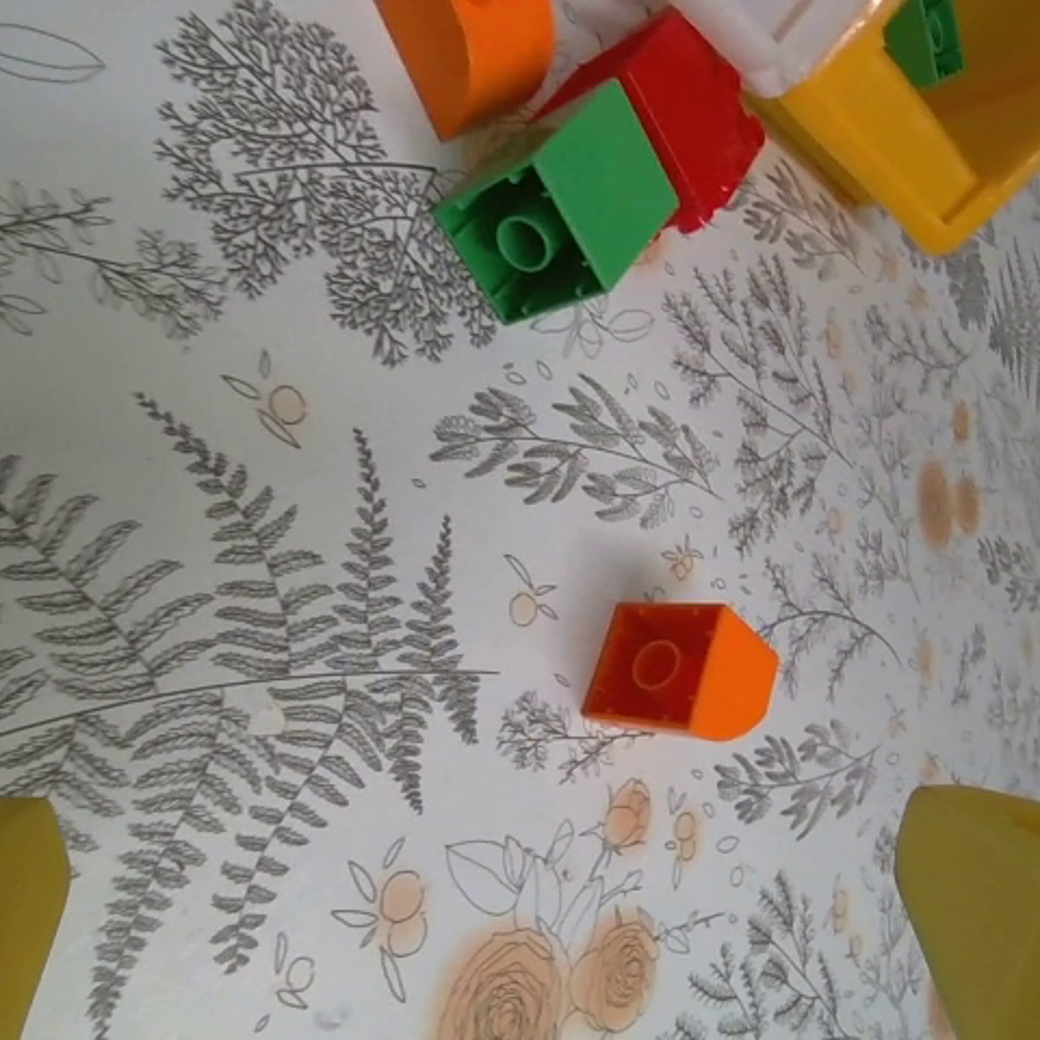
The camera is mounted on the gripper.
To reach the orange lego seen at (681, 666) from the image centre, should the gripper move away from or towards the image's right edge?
Towards.
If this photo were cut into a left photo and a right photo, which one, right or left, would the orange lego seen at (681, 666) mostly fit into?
Right.
